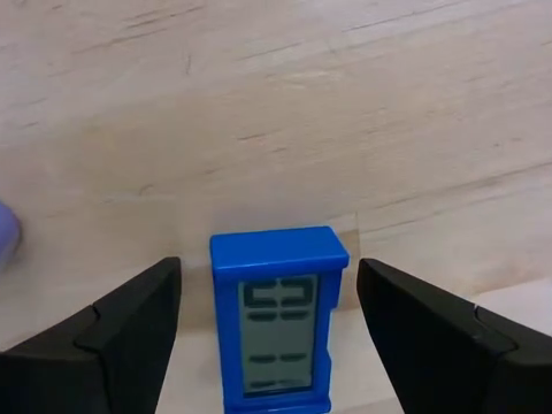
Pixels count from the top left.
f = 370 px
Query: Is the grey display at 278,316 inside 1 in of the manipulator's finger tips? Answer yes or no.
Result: Yes
